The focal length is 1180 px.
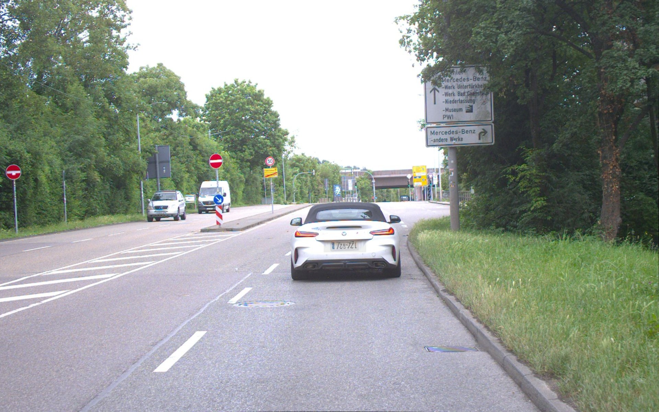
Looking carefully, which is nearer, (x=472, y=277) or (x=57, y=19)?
(x=472, y=277)

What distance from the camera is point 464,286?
15651mm

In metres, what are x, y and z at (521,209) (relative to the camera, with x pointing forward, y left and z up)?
(33.54, -5.54, -0.23)

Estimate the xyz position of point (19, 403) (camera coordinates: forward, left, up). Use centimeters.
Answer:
(847, 222, -145)

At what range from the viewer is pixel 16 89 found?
55143mm

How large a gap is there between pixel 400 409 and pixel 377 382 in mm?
1158

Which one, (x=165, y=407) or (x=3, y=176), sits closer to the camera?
(x=165, y=407)

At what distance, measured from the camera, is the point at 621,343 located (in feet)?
28.7

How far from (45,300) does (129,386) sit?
851 cm

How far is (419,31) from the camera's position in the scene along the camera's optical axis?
1443 inches

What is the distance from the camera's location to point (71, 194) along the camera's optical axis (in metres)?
56.1

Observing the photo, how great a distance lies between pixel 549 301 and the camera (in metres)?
12.4

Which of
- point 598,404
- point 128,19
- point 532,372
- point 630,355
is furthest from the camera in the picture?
point 128,19

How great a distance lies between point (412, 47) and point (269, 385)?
1124 inches

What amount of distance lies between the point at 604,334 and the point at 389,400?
2233 millimetres

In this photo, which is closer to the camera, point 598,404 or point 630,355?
point 598,404

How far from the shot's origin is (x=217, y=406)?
8.44 m

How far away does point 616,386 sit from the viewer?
7029 millimetres

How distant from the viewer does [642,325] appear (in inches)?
386

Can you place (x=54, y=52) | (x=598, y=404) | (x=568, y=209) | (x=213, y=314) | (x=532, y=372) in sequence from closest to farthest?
1. (x=598, y=404)
2. (x=532, y=372)
3. (x=213, y=314)
4. (x=568, y=209)
5. (x=54, y=52)

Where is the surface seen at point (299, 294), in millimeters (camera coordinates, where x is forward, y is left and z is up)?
(17810, 422, -1392)

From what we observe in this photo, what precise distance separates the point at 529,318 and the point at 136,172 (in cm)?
6262

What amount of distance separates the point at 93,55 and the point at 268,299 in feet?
179
